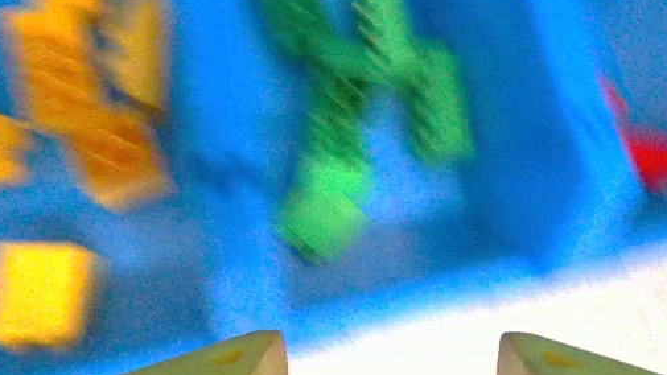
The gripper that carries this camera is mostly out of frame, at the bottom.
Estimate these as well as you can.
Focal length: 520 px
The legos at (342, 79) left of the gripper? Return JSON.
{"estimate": true}
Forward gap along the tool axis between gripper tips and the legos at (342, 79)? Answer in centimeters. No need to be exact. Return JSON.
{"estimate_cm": 19}
